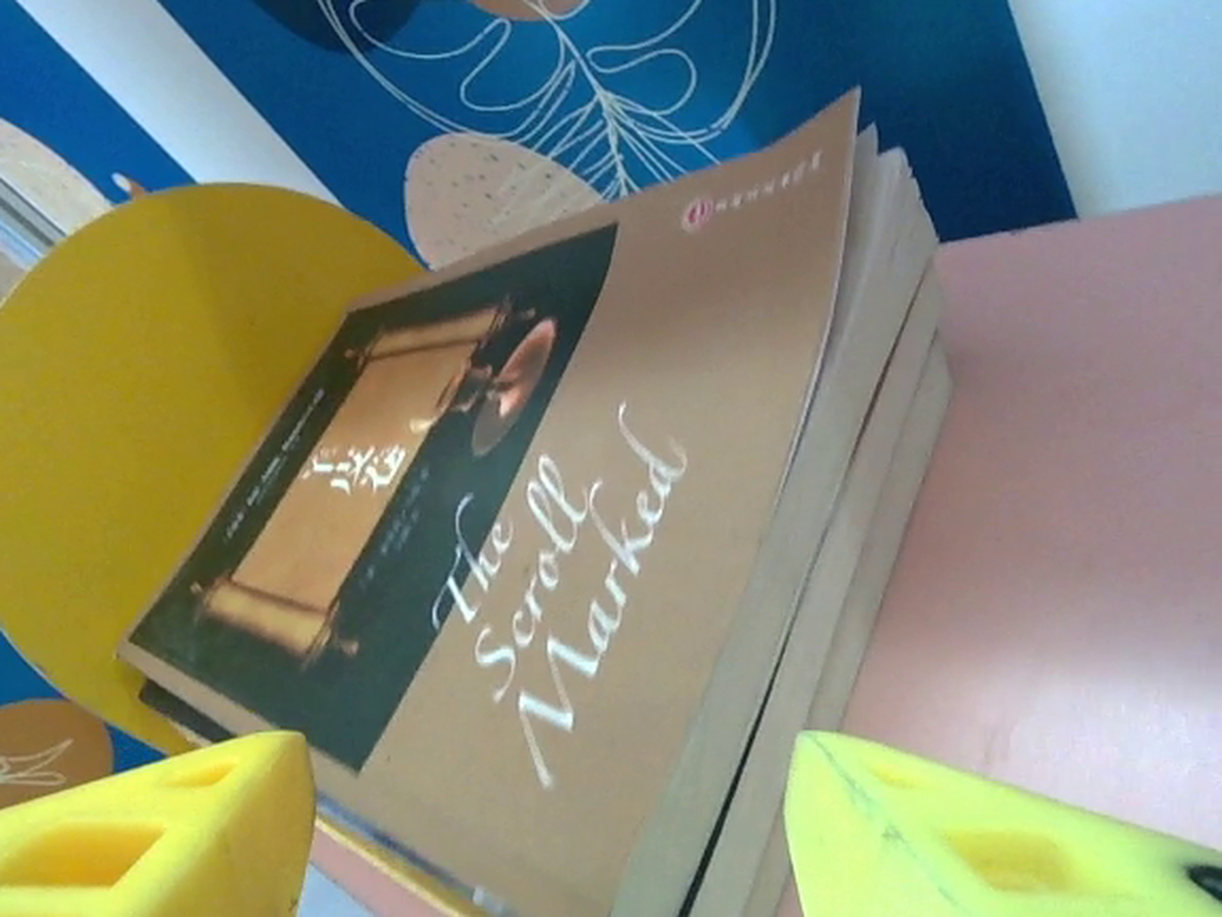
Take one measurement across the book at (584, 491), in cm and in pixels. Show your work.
True span ~ 15.4 cm
Opposite edges: (367, 838), (827, 106)
Apparent span = sqrt((827 - 367)**2 + (838 - 106)**2) = 865 px
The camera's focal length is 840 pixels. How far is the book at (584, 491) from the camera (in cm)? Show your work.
Depth = focal length * true span / apparent span = 840 * 15.4 / 865 = 15.0 cm
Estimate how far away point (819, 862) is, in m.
0.084
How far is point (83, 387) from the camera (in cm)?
25.4
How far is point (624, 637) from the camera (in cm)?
13.1
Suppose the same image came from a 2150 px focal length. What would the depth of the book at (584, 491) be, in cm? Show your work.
Depth = focal length * true span / apparent span = 2150 * 15.4 / 865 = 38.3 cm
